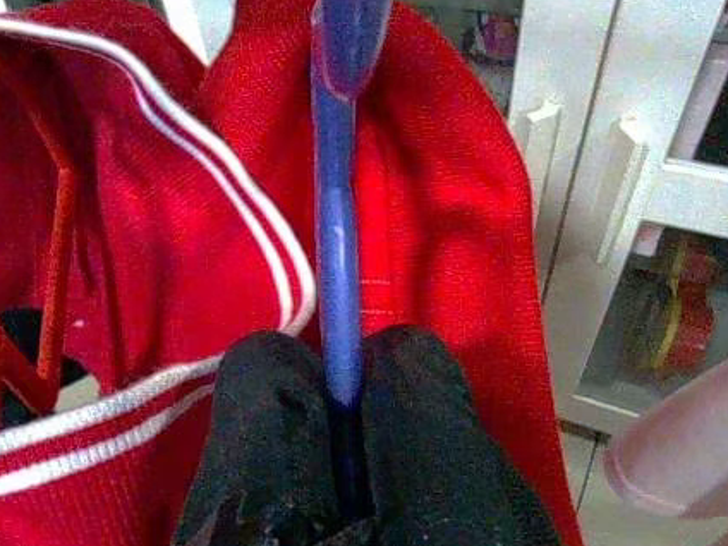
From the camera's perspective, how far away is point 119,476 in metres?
0.089

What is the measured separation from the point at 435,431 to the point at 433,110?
71mm

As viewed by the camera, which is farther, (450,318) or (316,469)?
(450,318)

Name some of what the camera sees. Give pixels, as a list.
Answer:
- purple hanger [337,170]

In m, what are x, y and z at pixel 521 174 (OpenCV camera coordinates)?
(0.027, -0.017, 0.127)

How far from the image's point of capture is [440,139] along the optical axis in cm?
12.6

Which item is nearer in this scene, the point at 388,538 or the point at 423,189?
the point at 388,538

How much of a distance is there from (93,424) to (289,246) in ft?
0.163

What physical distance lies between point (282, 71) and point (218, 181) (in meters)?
0.023

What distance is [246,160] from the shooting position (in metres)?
0.129

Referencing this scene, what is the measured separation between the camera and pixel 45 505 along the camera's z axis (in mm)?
85

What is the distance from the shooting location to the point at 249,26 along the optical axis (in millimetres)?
133

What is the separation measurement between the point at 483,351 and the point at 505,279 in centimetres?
1.3

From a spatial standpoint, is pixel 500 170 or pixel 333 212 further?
pixel 500 170

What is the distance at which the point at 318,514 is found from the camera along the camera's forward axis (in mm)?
62

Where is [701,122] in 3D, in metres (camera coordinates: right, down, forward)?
(0.245, -0.109, 0.542)

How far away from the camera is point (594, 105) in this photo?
21.56 inches

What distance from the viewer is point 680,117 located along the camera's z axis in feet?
1.776
